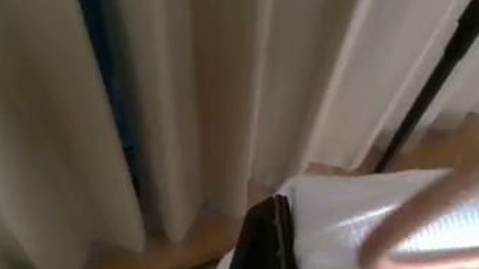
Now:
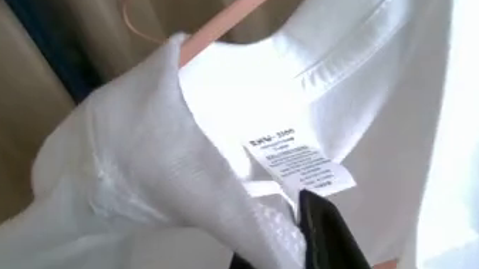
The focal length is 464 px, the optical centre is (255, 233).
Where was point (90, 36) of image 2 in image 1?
out of view
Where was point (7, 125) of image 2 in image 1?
out of view
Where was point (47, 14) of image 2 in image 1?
out of view
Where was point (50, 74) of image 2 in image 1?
out of view
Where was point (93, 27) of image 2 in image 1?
out of view
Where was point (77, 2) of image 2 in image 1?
out of view
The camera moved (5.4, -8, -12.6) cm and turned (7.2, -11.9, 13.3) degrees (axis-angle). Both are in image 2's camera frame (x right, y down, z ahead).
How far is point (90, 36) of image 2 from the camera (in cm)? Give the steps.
In image 1: out of view, so can't triangulate
Estimated depth ≈ 52.8 cm
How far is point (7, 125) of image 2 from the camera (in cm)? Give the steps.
In image 1: out of view, so can't triangulate
Estimated depth ≈ 55.6 cm
